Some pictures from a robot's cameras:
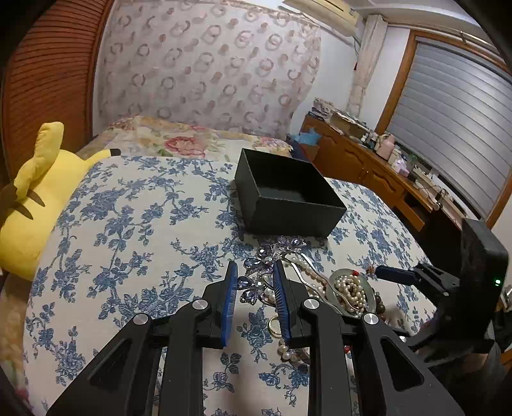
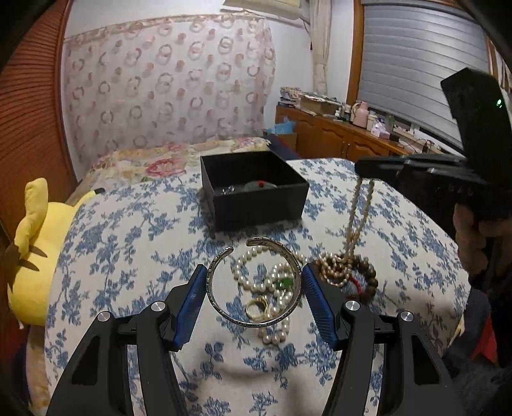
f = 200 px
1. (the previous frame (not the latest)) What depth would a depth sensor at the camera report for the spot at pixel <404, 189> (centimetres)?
108.9 centimeters, roughly.
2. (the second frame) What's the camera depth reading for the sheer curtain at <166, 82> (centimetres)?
I'd say 147.5 centimeters.
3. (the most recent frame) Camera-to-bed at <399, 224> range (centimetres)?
Around 29.6 centimeters.
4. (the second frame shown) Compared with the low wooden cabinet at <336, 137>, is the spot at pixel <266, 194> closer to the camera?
yes
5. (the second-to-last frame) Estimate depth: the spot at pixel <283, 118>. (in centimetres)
205.6 centimeters, roughly.
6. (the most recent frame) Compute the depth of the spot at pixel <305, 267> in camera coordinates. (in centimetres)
It's about 11.4 centimeters away.
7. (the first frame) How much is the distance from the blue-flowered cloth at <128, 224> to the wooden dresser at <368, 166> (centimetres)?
Approximately 165.1 centimeters.
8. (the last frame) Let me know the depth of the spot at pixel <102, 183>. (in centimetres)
Looks like 80.2 centimeters.
